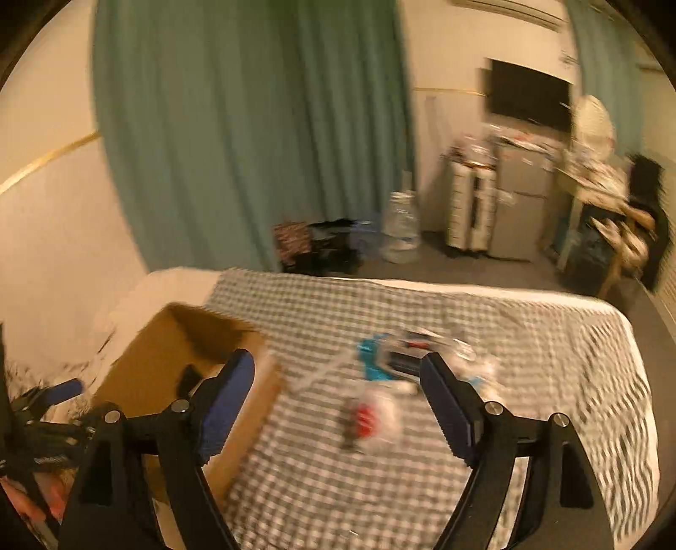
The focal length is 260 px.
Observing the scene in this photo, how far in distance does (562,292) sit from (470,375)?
62.95 inches

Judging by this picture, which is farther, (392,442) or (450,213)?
(450,213)

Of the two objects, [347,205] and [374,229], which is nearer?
[374,229]

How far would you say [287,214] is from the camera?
1955mm

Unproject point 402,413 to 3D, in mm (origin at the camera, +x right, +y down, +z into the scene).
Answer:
(98, 197, 352)

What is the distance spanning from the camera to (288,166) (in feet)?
6.097

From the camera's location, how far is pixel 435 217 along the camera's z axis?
197.0 cm

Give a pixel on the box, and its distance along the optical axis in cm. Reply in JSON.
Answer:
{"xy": [169, 360], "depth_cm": 41.0}

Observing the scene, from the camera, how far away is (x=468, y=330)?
1.445ft

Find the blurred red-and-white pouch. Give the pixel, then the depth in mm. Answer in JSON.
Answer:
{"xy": [372, 419], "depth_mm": 303}

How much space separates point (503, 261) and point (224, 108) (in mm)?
2023

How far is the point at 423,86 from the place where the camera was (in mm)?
1405

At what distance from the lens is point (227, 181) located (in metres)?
1.207

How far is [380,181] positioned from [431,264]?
32.18 inches

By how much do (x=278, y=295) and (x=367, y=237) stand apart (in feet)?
4.018

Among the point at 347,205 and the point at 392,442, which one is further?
the point at 347,205

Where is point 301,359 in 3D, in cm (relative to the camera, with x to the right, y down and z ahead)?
(-6.8, 13.9, 46.0)

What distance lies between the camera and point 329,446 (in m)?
0.328

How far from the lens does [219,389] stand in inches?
3.31
